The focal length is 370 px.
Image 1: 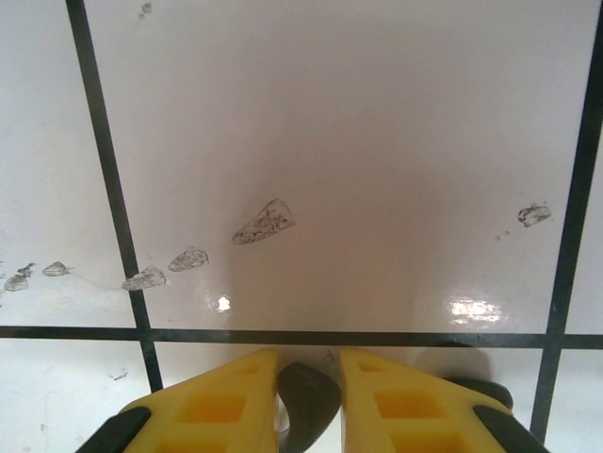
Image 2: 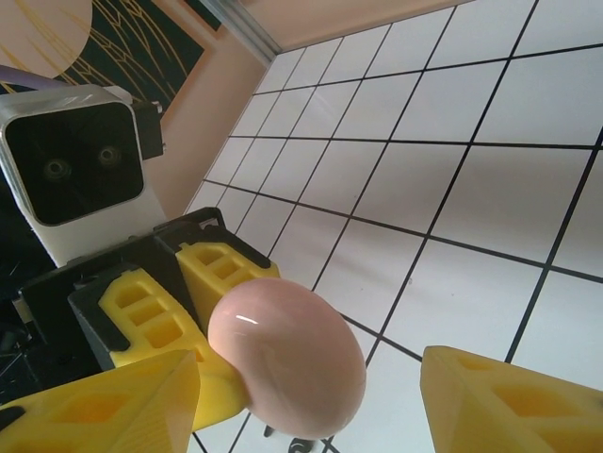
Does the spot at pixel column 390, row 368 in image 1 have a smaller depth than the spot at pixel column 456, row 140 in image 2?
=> yes
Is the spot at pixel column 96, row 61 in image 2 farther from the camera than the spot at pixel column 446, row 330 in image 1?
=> yes
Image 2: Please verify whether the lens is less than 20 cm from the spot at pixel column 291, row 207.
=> no
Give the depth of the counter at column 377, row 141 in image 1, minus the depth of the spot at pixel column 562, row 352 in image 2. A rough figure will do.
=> -16 cm
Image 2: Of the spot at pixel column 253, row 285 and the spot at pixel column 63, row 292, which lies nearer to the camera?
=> the spot at pixel column 253, row 285
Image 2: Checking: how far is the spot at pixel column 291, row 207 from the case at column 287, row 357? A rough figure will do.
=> roughly 41 cm
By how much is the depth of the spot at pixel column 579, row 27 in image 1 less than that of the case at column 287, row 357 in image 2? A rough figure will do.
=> 3 cm
